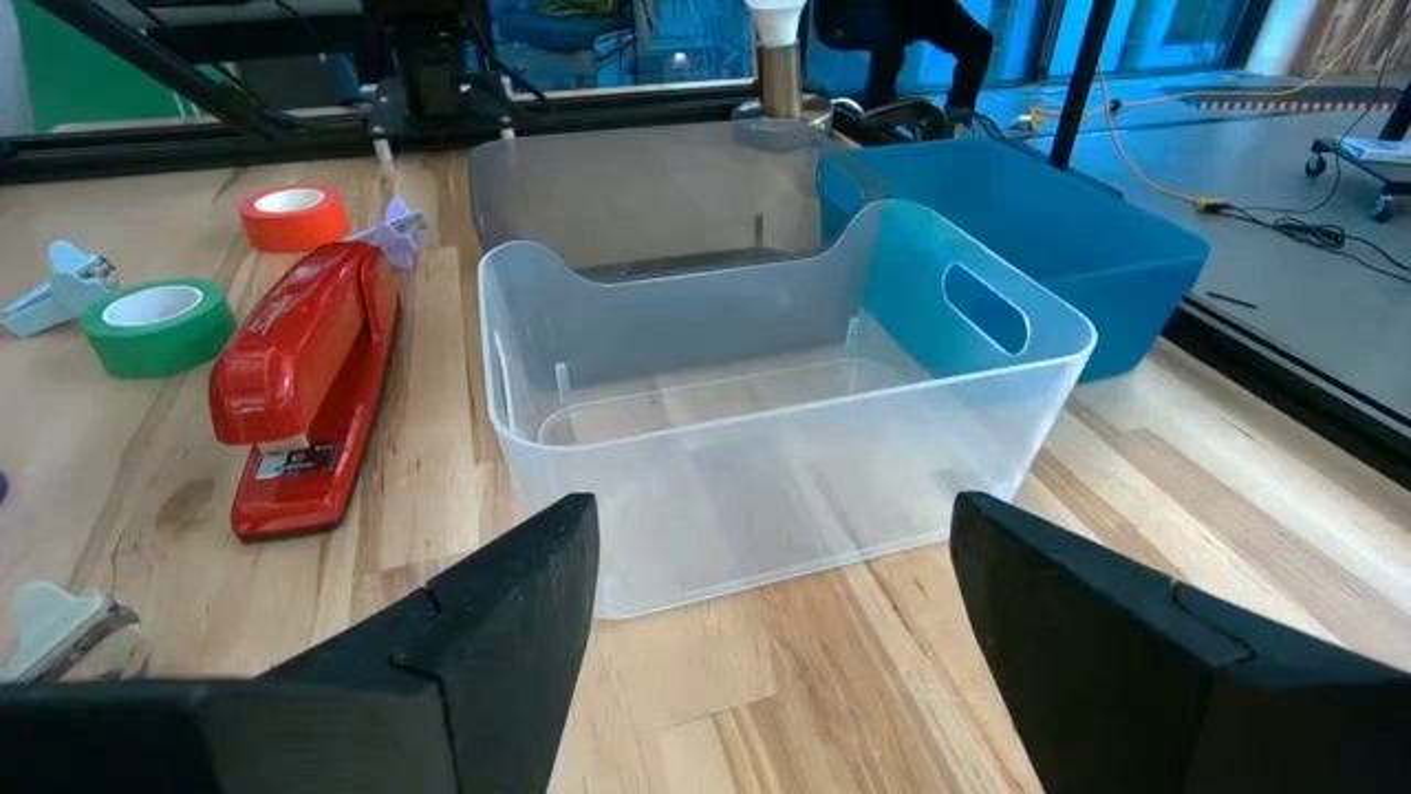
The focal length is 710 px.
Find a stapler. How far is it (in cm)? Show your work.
Position in the image: (300, 365)
Edges: (212, 371), (376, 406)
Size in pixels = √((376 - 212)² + (406 - 371)²) = 168 px
Actual size ≈ 6.9 cm
Distance = focal length · actual size / size in pixels = 710 · 6.9 / 168 = 29.2 cm
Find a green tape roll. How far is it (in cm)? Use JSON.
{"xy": [159, 329], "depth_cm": 34.4}
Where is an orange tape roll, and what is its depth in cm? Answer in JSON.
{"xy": [296, 217], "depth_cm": 46.3}
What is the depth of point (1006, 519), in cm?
9.3
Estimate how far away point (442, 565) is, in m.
0.257
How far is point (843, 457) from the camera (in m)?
0.219
